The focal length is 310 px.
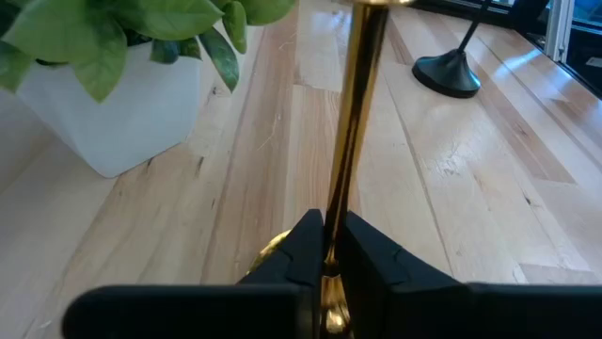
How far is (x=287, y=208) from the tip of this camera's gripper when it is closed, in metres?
0.064

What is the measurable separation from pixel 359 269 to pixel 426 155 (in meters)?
0.176

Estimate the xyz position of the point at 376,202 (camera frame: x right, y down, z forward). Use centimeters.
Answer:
(4.5, 1.9, 18.6)

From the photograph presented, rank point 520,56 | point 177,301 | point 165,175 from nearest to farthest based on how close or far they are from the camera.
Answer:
point 177,301
point 165,175
point 520,56

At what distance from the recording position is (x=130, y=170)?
16.8 cm

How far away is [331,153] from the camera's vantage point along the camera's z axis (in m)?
0.209

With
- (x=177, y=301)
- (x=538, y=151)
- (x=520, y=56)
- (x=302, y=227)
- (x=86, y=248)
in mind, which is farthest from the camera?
(x=520, y=56)

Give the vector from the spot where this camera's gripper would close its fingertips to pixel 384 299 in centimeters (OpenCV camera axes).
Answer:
(0.6, 0.6, -5.0)

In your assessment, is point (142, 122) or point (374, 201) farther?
point (374, 201)

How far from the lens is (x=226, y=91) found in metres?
0.237

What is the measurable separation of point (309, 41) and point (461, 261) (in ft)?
0.866

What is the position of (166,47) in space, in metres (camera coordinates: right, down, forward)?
(-0.047, -0.043, 0.103)

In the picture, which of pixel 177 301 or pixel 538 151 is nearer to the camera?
pixel 177 301

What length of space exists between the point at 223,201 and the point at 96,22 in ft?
0.335

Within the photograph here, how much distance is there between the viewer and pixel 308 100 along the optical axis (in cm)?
25.0

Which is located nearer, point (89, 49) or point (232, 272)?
point (89, 49)

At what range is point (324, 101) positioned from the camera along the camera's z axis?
10.00 inches

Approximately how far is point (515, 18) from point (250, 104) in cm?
53.4

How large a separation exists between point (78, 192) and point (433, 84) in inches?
11.94

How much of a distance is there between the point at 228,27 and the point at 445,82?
0.875 ft

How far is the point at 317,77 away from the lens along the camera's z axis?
0.279 meters

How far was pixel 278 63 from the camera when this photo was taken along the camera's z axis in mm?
284

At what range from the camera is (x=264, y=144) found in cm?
20.3

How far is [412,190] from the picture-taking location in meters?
0.199

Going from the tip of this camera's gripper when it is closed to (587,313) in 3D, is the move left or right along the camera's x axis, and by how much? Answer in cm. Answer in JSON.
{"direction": "right", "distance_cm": 2.3}

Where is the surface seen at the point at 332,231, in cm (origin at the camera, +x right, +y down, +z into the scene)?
(0.9, 1.7, 8.9)

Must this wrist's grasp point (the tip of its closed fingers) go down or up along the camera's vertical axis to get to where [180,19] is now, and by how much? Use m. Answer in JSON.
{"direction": "up", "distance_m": 0.060}
